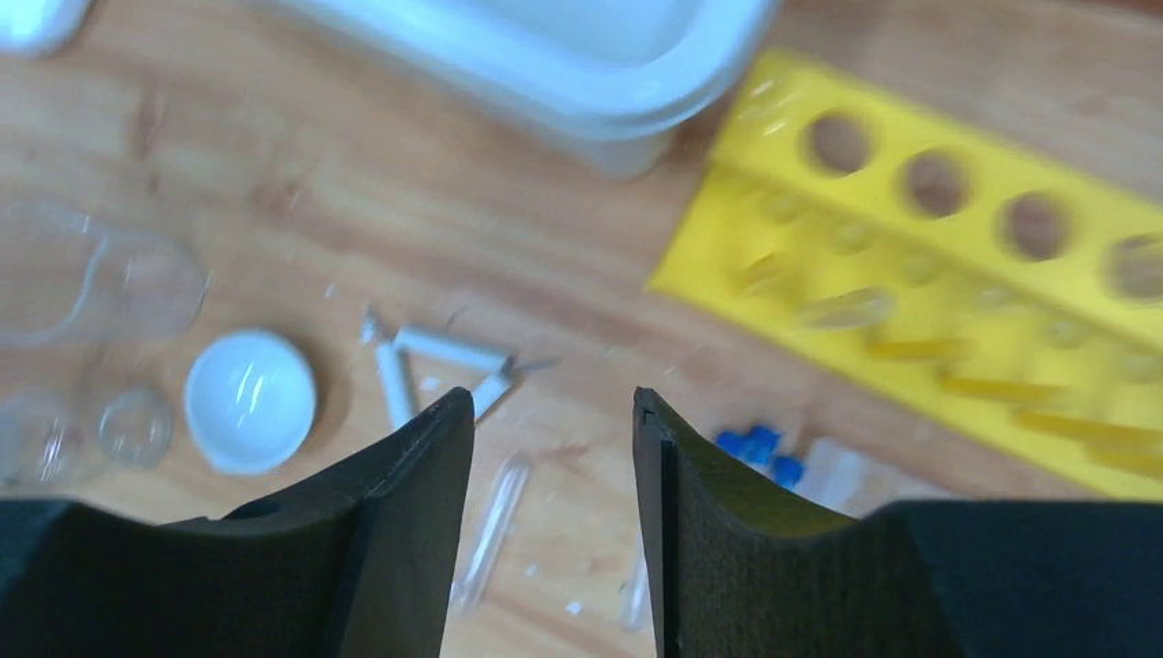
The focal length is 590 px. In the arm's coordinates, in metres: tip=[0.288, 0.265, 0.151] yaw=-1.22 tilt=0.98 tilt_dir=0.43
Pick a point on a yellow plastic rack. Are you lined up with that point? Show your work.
Yellow plastic rack: at (951, 300)
Going straight down, the gripper lands at: (597, 397)
Gap right in the picture ≈ 0.152 m
Gap up in the picture ≈ 0.041 m
Picture right, in the arm's axes = (cos(yaw), sin(yaw)) = (cos(-1.22), sin(-1.22)) = (0.344, -0.939)
Picture up, in the arm's axes = (-sin(yaw), cos(yaw)) = (0.939, 0.344)
Move = gap right × picture right + gap up × picture up = 0.152 × (0.344, -0.939) + 0.041 × (0.939, 0.344) = (0.091, -0.129) m
New position = tip + move = (0.288, 0.265) + (0.091, -0.129) = (0.379, 0.136) m
Length of the move = √(0.091² + (-0.129)²) = 0.158 m
Lined up (within 0.02 m)? 0.158 ≥ 0.02, so no
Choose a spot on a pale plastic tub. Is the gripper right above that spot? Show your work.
Pale plastic tub: at (591, 71)
Going straight down, the gripper lands at: (597, 397)
Gap right in the picture ≈ 0.012 m
Gap up in the picture ≈ 0.077 m
Picture right, in the arm's axes = (cos(yaw), sin(yaw)) = (cos(-1.22), sin(-1.22)) = (0.344, -0.939)
Picture up, in the arm's axes = (-sin(yaw), cos(yaw)) = (0.939, 0.344)
Move = gap right × picture right + gap up × picture up = 0.012 × (0.344, -0.939) + 0.077 × (0.939, 0.344) = (0.076, 0.015) m
New position = tip + move = (0.288, 0.265) + (0.076, 0.015) = (0.364, 0.280) m
Length of the move = √(0.076² + 0.015²) = 0.077 m
Lined up (within 0.02 m)? 0.077 ≥ 0.02, so no
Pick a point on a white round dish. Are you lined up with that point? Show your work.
White round dish: at (253, 380)
Going straight down, the gripper lands at: (597, 397)
Gap right in the picture ≈ -0.162 m
Gap up in the picture ≈ 0.007 m
Picture right, in the arm's axes = (cos(yaw), sin(yaw)) = (cos(-1.22), sin(-1.22)) = (0.344, -0.939)
Picture up, in the arm's axes = (-sin(yaw), cos(yaw)) = (0.939, 0.344)
Move = gap right × picture right + gap up × picture up = -0.162 × (0.344, -0.939) + 0.007 × (0.939, 0.344) = (-0.049, 0.155) m
New position = tip + move = (0.288, 0.265) + (-0.049, 0.155) = (0.239, 0.420) m
Length of the move = √((-0.049)² + 0.155²) = 0.163 m
Lined up (within 0.02 m)? 0.163 ≥ 0.02, so no
